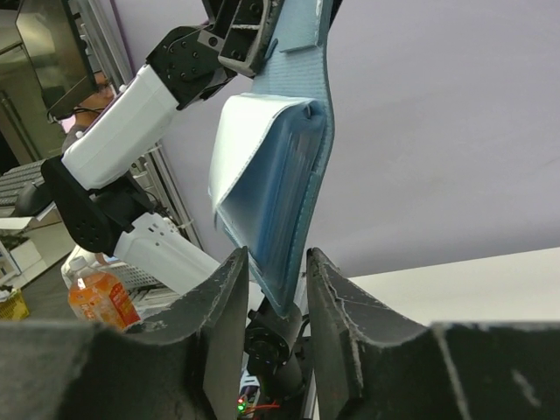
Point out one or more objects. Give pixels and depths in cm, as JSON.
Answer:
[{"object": "holder", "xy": [290, 188], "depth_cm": 13.5}, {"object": "pale flat sheet", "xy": [240, 144], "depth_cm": 14.5}]

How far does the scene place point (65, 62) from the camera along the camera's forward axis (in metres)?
0.641

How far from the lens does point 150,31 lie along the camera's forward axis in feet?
2.305

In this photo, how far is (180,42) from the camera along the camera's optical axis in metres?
0.342

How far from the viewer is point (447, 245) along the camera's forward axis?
2.396 ft

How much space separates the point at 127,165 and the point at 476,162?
0.564 metres

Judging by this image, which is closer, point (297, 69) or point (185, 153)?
point (297, 69)

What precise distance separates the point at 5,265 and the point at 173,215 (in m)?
4.116

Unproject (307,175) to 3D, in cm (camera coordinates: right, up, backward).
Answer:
(1.0, 1.2, -13.6)

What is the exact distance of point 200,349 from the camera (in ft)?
0.195

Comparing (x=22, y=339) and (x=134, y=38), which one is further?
(x=134, y=38)

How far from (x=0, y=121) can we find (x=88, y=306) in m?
4.566

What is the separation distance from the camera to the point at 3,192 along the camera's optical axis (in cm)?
72.4

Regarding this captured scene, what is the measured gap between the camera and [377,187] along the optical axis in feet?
2.354

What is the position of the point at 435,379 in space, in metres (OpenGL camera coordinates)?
(0.014, -0.015, -0.033)

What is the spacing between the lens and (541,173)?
0.636m

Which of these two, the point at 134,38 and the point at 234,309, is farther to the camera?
the point at 134,38

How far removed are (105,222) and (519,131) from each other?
642 millimetres
